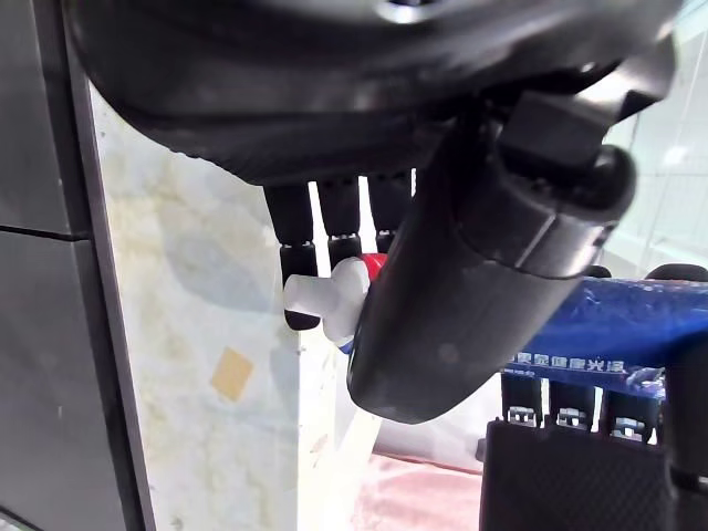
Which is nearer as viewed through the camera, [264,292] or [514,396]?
[514,396]

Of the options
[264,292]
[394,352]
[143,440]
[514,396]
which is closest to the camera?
[394,352]

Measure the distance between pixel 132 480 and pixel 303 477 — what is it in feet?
0.55

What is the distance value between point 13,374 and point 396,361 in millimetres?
391

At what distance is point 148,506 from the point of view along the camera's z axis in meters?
0.28

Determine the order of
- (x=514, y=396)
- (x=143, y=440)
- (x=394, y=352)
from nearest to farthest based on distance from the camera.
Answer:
1. (x=394, y=352)
2. (x=514, y=396)
3. (x=143, y=440)

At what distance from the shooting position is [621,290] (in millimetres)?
99

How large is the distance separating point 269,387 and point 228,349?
0.04 meters

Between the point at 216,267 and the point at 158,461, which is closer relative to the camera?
the point at 216,267

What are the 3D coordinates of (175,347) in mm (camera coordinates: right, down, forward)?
(-134, 48, 231)

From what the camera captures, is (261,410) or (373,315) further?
(261,410)

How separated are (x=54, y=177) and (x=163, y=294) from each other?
0.11m

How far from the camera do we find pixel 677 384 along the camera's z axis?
0.306 feet

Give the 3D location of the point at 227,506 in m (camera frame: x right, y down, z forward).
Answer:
(-0.108, 0.173, 0.253)

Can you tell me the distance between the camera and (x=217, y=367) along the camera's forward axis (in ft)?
0.74

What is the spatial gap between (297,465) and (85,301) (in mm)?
193

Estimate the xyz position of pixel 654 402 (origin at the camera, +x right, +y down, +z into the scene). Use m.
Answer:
(0.105, 0.046, 0.123)

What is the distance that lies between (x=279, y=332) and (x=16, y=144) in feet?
0.74

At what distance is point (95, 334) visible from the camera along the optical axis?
251 millimetres

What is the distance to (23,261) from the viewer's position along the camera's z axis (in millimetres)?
249

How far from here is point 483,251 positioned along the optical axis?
4.9 centimetres

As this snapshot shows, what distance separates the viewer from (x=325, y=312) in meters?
0.11

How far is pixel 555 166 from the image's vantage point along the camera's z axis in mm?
44
